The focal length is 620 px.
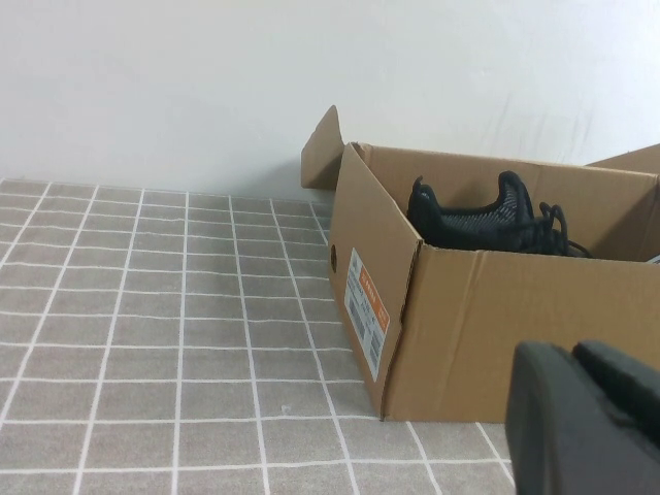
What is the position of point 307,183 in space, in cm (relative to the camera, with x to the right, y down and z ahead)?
(-2.2, -9.2, 73.2)

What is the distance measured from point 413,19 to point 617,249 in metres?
0.32

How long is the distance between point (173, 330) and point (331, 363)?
12.1cm

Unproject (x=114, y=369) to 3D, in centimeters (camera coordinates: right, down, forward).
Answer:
(-14.0, 7.2, 41.6)

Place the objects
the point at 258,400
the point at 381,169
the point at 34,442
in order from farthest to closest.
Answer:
the point at 381,169, the point at 258,400, the point at 34,442

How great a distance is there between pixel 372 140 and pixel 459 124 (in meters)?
0.11

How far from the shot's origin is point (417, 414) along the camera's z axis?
0.40m

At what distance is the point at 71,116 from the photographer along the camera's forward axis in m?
0.66

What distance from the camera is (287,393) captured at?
414mm

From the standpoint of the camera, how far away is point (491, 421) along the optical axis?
42.0cm

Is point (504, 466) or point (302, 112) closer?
point (504, 466)

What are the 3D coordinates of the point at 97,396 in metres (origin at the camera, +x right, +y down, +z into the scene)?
(-0.142, 0.084, 0.390)

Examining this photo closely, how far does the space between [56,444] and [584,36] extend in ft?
2.25

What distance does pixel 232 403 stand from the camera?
0.40 m

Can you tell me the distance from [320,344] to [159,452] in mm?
156

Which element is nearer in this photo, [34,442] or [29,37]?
[34,442]

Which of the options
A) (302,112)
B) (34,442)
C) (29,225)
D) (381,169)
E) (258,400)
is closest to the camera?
(34,442)

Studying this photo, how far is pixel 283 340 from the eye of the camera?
1.549 feet

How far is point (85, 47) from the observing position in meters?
0.64

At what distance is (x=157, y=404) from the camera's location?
388 mm

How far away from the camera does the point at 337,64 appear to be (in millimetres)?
685

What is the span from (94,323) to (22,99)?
314 mm

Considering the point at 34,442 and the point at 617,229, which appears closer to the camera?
the point at 34,442
